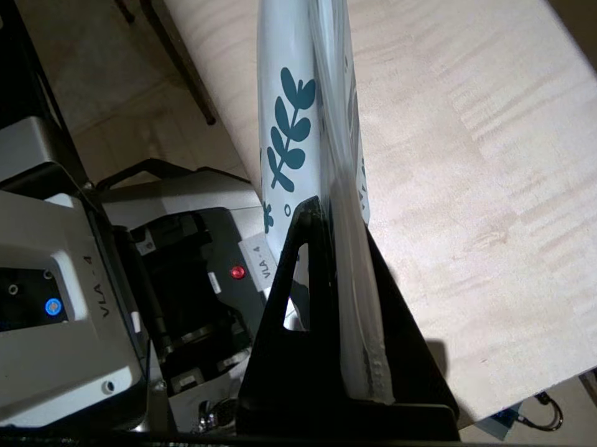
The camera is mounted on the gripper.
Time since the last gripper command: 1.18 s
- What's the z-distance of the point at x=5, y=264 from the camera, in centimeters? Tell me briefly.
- About 31 centimetres from the camera.
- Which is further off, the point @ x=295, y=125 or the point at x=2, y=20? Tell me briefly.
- The point at x=2, y=20, by depth.
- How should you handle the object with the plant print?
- I should hold it firmly but gently, so that I neither crush nor drop it.
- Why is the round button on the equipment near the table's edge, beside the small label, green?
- The round button beside the small label is actually red, not green.
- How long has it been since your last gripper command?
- 1.18 s
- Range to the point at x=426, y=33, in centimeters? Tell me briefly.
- I'd say 25 centimetres.
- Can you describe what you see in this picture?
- A black gripper finger is in front of a white item with a printed pattern, beside a pale wood-look table and some robot equipment on the left.
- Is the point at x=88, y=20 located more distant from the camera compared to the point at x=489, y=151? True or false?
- True.
